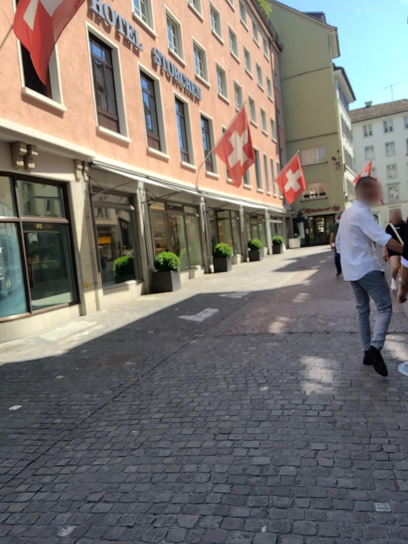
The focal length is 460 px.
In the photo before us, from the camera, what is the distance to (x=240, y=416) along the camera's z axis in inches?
132

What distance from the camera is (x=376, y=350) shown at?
4105 millimetres

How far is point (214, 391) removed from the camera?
4.01 m

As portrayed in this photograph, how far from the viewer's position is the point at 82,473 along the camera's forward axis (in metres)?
2.77

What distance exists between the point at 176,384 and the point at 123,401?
0.54 metres

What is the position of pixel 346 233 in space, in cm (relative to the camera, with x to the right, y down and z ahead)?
(127, -33, 411)

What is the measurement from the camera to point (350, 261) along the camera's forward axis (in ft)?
13.4

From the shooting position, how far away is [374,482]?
2344 millimetres

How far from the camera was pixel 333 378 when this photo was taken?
4.02 metres

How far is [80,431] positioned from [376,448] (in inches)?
82.7

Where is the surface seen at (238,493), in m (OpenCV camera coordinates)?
(0.17, 1.14, 2.34)

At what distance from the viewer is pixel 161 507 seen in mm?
2293

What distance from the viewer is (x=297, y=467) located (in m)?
2.54

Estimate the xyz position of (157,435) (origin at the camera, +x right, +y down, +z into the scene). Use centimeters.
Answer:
(-33, 116, 320)

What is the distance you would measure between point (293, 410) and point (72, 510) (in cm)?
168

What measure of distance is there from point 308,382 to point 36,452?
2.24 meters
